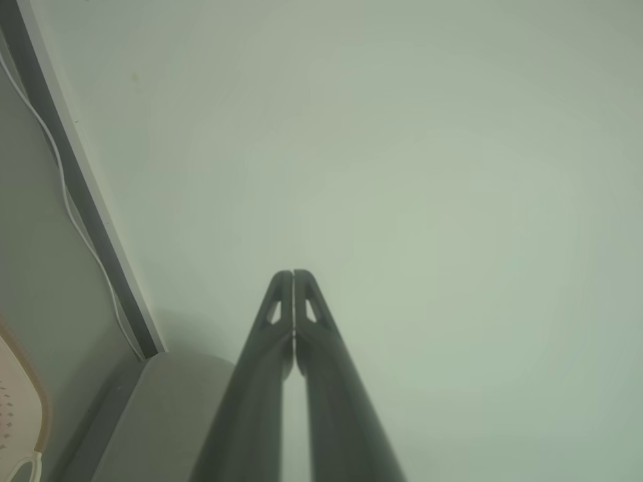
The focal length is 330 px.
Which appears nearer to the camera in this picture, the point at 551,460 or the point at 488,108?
the point at 488,108

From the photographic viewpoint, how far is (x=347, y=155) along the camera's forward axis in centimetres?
63.4

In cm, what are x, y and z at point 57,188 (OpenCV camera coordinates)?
(-53.3, -10.8, 62.1)

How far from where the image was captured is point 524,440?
1.06 meters

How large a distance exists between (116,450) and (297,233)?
21.16 inches

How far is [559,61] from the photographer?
554 mm

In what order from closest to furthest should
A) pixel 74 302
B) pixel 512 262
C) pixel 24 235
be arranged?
pixel 24 235 < pixel 74 302 < pixel 512 262

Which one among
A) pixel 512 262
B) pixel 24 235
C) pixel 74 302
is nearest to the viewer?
pixel 24 235

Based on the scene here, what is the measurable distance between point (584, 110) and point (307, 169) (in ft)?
1.63

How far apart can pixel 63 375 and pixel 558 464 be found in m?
1.54

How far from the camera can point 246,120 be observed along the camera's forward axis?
0.60m

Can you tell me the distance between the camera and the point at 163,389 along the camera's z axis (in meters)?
0.66

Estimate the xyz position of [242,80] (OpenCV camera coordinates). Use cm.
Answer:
(-13.7, -28.0, 57.0)

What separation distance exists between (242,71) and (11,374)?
1.840 feet

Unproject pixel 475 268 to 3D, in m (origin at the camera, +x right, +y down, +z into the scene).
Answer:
(0.344, 0.061, 0.752)

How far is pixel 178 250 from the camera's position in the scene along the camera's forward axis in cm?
74.0

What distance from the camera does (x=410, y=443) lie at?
3.590 ft

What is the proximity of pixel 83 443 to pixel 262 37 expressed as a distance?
0.83 m

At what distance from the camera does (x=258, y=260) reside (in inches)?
29.60

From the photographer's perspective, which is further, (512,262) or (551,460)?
(551,460)

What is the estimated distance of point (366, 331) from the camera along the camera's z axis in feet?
2.79

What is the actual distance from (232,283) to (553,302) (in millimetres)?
765

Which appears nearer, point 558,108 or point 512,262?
point 558,108
